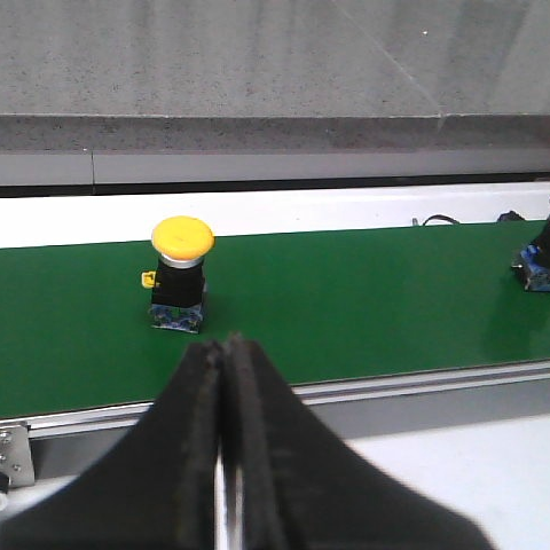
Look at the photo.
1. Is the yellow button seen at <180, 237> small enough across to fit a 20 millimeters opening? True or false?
False
